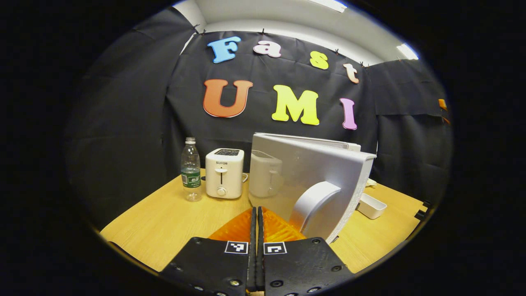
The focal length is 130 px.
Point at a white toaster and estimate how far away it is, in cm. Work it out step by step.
Pixel: (223, 163)
Opposite edges: (205, 172), (242, 174)
Size in pixels = √((242 - 205)² + (174 - 172)²) = 37 px
True size ≈ 11.2 cm
Distance from the camera = focal length × true size / size in pixels = 130 × 11.2 / 37 = 39.4 cm
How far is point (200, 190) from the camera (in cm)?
35.7
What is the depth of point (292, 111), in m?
0.794
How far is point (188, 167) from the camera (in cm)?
32.3
